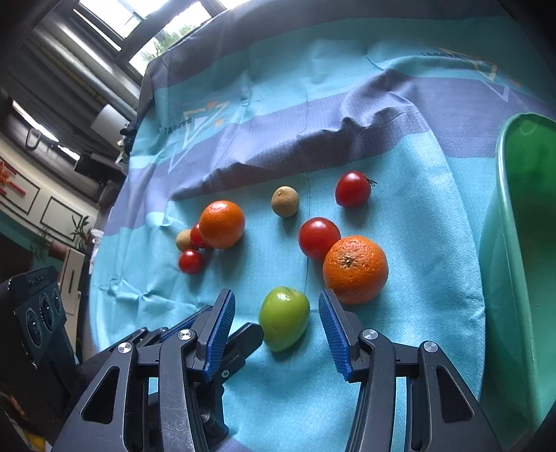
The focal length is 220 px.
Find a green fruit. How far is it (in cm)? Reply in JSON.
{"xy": [284, 318], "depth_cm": 12.8}
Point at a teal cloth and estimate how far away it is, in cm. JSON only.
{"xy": [416, 215], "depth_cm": 12.4}
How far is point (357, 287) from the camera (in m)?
0.113
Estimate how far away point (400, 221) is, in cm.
13.8
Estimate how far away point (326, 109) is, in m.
0.235
